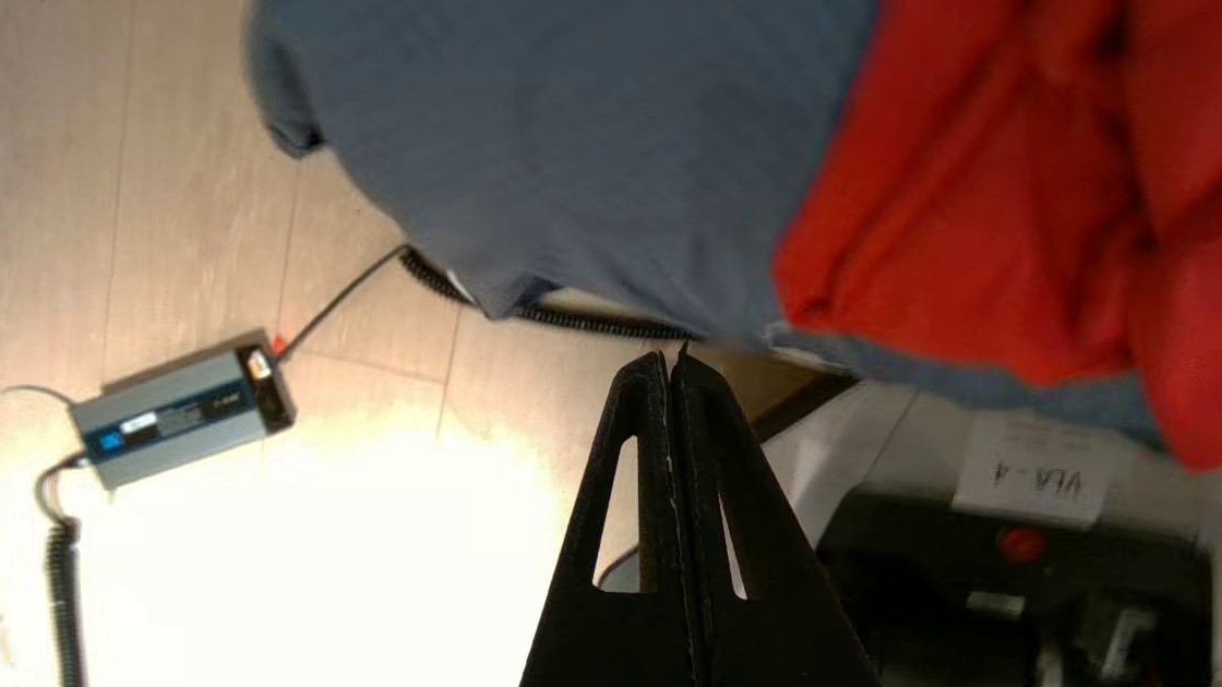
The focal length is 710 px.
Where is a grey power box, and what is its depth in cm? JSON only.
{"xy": [179, 409], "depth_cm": 79.1}
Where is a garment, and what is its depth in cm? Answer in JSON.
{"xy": [998, 196], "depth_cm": 17.1}
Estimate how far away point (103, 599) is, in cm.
88.1
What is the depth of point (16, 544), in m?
0.88
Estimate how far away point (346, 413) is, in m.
0.79
